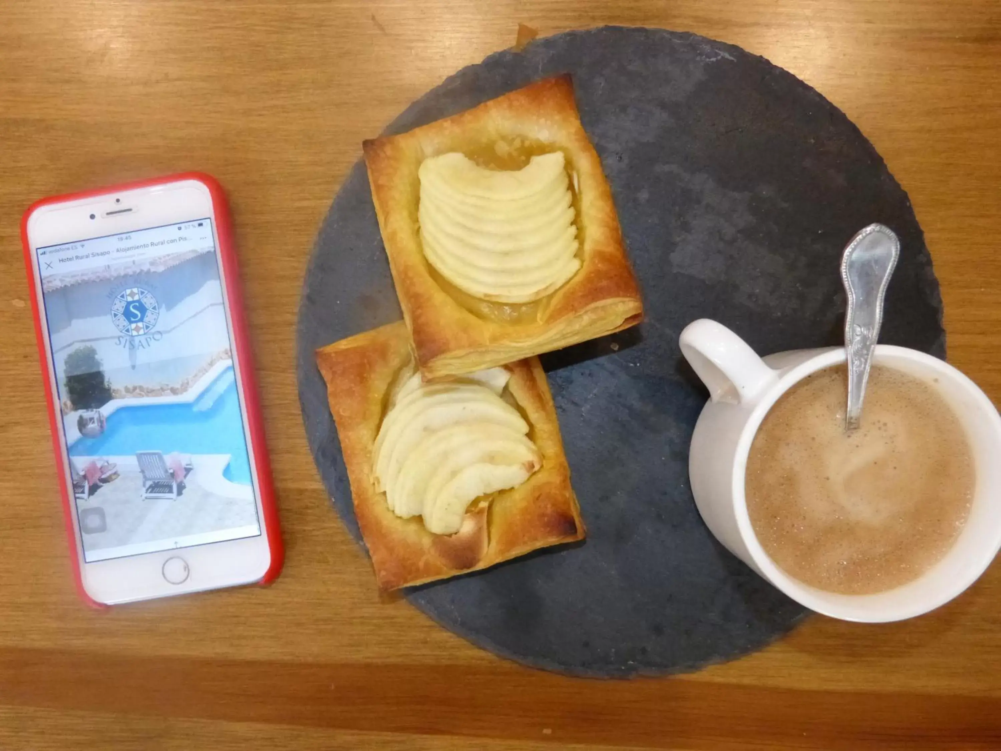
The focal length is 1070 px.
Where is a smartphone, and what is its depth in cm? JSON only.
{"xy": [150, 390], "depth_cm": 42.7}
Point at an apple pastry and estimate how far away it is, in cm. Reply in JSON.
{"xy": [503, 231], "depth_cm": 35.9}
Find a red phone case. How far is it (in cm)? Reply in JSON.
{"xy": [237, 343], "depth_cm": 42.0}
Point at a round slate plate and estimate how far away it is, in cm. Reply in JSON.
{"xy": [629, 393], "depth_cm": 40.3}
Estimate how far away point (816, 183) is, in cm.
39.7
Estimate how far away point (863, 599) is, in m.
0.353
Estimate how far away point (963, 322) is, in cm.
41.2
